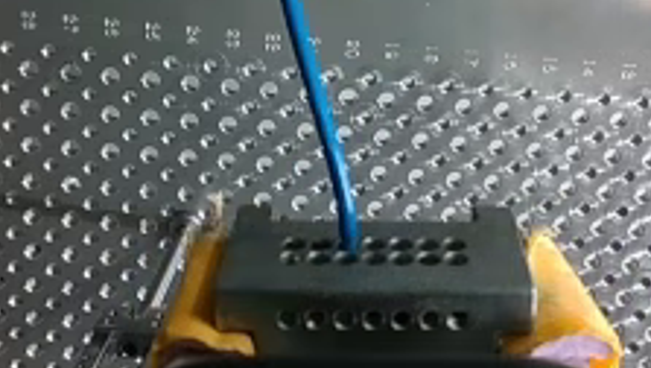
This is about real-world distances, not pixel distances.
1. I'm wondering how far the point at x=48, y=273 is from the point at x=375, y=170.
18.6 cm.
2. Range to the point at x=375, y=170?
46.1 cm.
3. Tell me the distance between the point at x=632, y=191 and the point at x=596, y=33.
8.8 cm.
